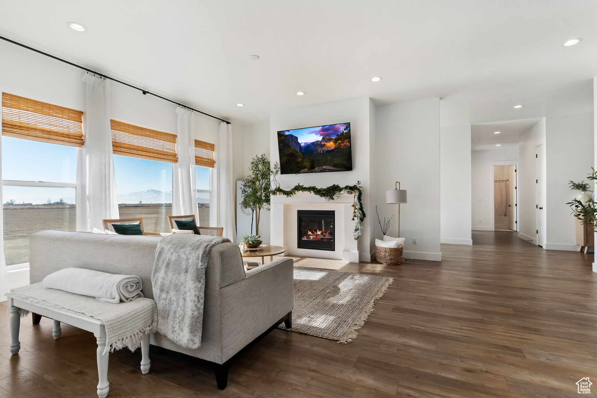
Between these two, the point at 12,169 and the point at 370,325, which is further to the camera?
the point at 12,169

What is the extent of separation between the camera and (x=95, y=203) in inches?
152

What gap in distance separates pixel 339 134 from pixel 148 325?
424cm

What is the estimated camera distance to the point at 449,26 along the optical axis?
117 inches

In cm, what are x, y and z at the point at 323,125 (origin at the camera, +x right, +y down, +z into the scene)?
(45, -136, 536)

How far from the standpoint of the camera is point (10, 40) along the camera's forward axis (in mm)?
3137

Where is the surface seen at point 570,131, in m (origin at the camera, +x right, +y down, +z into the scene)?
(5.69, -1.41, 6.07)

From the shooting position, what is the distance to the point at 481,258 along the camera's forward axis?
210 inches

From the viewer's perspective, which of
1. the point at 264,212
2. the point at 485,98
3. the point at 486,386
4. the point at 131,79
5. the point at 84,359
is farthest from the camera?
the point at 264,212

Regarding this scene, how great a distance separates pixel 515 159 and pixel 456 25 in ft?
28.3

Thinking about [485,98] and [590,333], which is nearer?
[590,333]

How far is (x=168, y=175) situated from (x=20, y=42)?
8.43 ft

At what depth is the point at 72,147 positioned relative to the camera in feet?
12.6

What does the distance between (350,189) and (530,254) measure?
3.90 m

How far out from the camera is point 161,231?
17.2 feet

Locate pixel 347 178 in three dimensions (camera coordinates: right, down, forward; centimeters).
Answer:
(89, -37, 525)

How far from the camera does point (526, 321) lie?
255cm

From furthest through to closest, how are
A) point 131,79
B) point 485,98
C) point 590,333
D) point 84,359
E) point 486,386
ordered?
point 485,98 > point 131,79 > point 590,333 > point 84,359 > point 486,386

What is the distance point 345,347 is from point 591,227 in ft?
20.9

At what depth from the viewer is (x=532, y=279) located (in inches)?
153

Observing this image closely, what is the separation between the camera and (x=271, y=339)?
2.25 m

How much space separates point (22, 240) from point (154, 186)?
6.46ft

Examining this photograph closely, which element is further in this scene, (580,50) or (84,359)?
(580,50)
